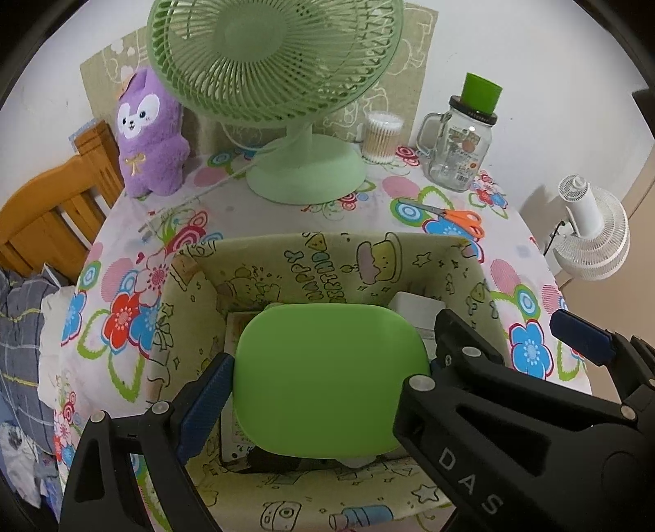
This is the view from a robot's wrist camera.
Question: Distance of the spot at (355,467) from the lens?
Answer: approx. 127 mm

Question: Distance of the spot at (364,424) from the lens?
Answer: approx. 95 mm

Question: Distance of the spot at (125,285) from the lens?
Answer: approx. 230 mm

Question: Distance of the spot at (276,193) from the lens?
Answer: approx. 302 mm

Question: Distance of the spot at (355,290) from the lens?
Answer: approx. 187 mm

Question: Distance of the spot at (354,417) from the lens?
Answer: approx. 97 mm

